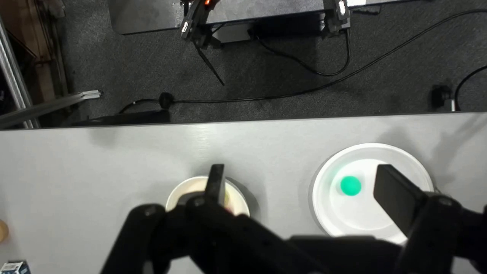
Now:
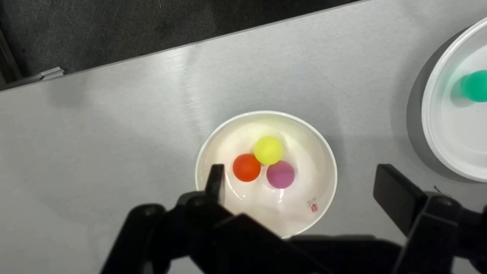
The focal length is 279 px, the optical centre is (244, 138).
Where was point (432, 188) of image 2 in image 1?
hidden
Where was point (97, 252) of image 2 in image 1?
[96, 244]
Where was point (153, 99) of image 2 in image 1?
[153, 152]
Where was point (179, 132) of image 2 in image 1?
[165, 175]
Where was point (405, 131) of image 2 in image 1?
[307, 203]
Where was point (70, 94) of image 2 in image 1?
[103, 139]
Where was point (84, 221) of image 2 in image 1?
[93, 221]
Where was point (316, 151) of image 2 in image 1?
[245, 206]
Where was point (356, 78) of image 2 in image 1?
[278, 164]
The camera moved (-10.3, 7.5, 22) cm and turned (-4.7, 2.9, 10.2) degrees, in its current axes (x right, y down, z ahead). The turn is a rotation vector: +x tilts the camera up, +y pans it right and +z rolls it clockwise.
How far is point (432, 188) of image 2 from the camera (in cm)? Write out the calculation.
Same point in image 1: hidden, so can't triangulate
Depth ≈ 41.2 cm
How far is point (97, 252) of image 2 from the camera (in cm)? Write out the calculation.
Same point in image 1: (96, 244)
Lens distortion: small
Without the rotation = (96, 244) rotated by (4.7, -2.9, -10.2) degrees = (102, 246)
Disparity in y = 246 − 252 = -6 px, too small to triangulate
Depth ≈ 49.2 cm
